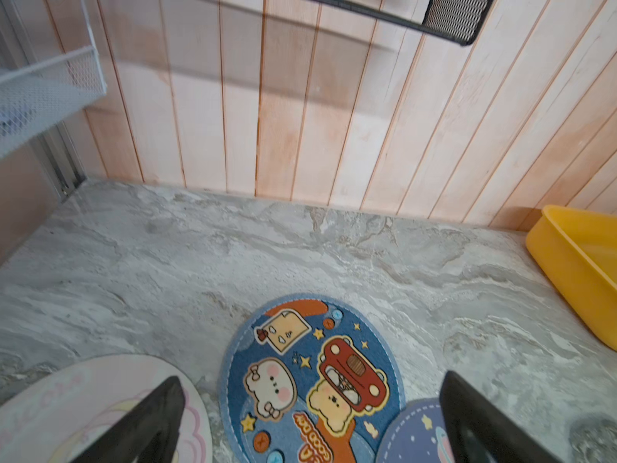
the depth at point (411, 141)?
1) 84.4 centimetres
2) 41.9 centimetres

2

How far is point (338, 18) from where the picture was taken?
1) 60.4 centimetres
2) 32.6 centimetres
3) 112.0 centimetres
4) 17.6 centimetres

2

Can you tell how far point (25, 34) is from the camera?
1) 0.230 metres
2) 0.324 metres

2

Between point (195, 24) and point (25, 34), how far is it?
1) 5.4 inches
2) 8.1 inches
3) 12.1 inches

2

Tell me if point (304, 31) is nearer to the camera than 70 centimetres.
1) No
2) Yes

2

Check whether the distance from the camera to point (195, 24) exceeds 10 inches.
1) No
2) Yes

2

